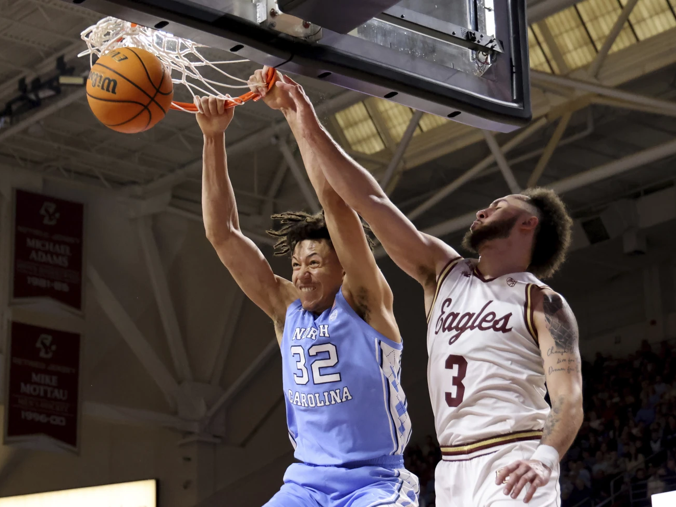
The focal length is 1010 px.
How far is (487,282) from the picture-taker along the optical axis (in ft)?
13.6

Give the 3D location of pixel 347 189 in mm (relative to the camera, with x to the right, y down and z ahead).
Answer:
(38, -263, 4130)

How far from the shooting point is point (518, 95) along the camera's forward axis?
4.13 meters

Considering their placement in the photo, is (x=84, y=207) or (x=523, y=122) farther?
(x=84, y=207)

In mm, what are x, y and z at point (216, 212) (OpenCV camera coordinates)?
(-591, -198, 4899)

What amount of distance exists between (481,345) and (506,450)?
0.42m

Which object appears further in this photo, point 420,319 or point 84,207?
point 420,319

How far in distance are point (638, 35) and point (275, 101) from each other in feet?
37.5

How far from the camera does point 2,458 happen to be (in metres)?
16.5

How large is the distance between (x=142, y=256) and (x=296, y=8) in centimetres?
1528

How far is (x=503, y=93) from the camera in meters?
4.10

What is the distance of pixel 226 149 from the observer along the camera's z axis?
16.8 metres

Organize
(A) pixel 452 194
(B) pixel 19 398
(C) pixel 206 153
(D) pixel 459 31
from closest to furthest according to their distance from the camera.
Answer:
(D) pixel 459 31
(C) pixel 206 153
(B) pixel 19 398
(A) pixel 452 194

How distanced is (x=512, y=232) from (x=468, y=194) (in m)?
14.6

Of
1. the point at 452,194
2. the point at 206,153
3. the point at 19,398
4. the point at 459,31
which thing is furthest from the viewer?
the point at 452,194

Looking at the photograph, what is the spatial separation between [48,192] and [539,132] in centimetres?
844

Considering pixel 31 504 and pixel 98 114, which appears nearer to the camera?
pixel 98 114

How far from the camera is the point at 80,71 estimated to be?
48.9 feet

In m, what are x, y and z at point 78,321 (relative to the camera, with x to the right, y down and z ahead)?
(-4.40, 1.16, 17.05)

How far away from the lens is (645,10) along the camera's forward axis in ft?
47.1

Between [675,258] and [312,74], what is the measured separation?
17378 millimetres

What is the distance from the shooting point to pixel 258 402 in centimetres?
1875

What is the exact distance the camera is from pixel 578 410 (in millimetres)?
3686
